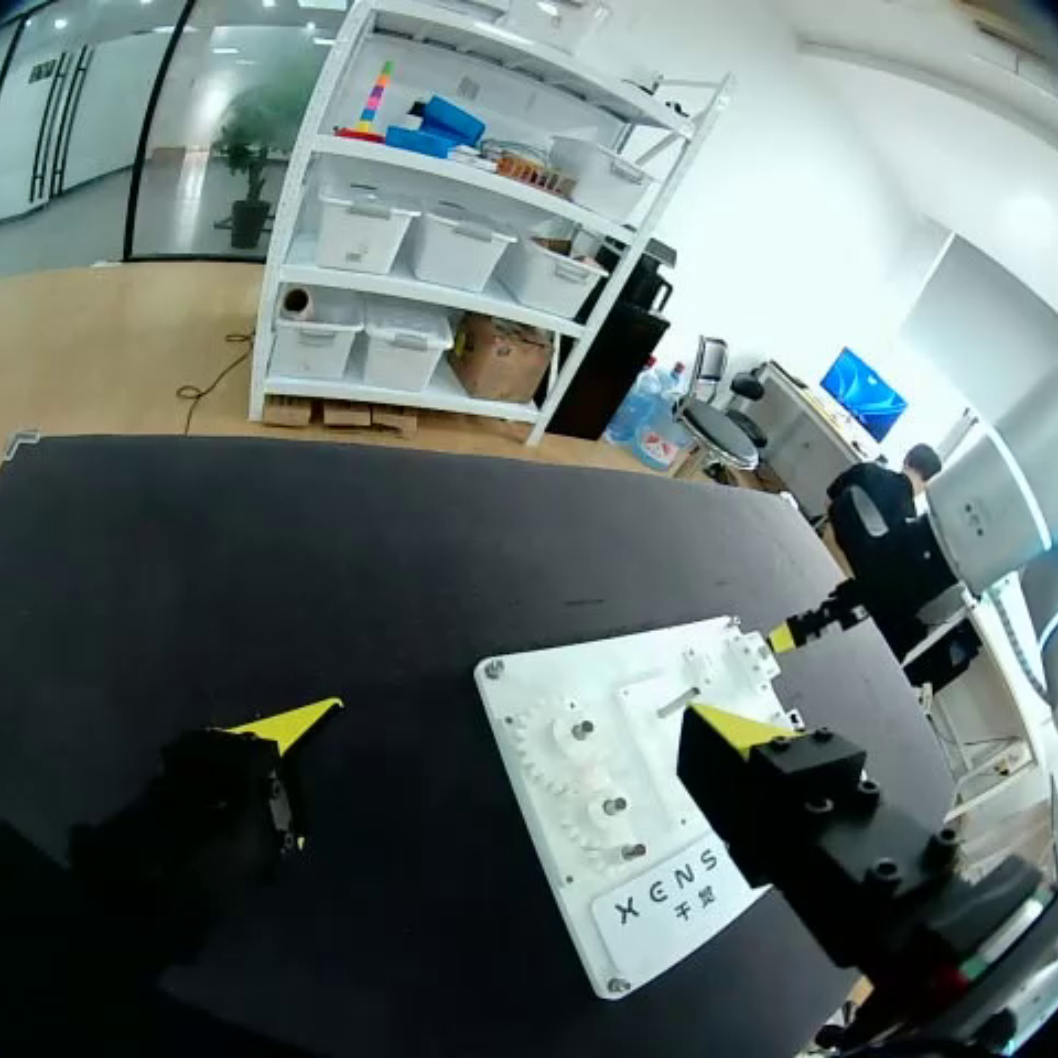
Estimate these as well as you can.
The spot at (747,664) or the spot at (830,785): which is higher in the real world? spot at (830,785)
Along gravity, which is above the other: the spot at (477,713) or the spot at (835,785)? spot at (835,785)
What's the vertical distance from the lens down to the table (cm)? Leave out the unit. 26.4
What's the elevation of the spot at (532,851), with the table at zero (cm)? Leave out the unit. 0.0
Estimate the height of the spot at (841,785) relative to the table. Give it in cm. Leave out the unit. 22.2
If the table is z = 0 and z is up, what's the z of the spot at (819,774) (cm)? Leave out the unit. 22.1
